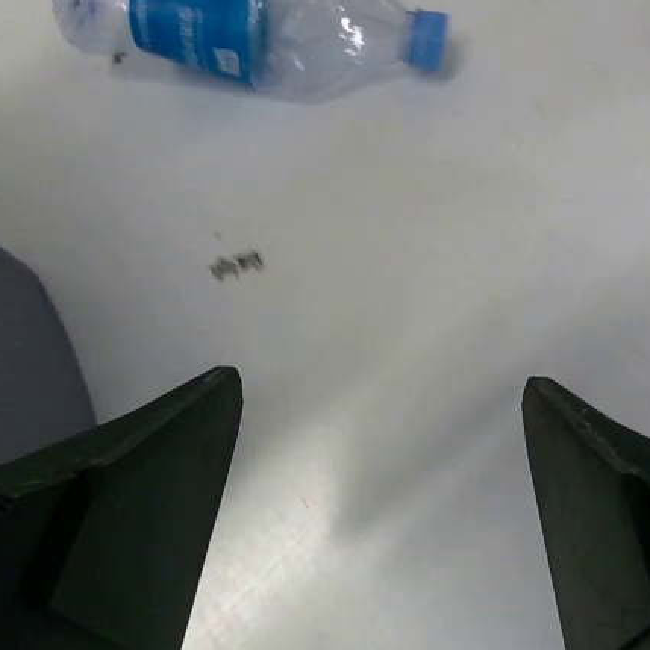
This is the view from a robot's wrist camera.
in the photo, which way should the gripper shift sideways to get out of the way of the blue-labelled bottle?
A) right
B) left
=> A)
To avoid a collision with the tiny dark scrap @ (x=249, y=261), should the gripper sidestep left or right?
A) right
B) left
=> A)
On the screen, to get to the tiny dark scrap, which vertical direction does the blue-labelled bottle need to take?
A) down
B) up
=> A)
